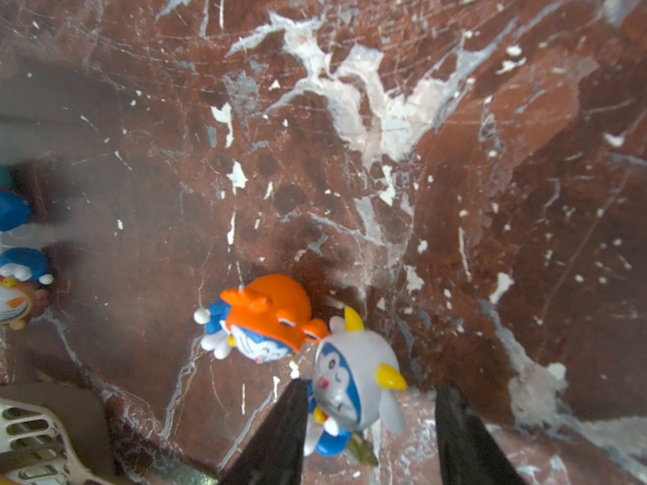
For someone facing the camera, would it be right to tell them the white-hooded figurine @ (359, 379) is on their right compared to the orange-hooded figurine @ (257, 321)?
No.
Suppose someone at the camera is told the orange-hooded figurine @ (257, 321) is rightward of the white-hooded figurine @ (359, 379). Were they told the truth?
No.
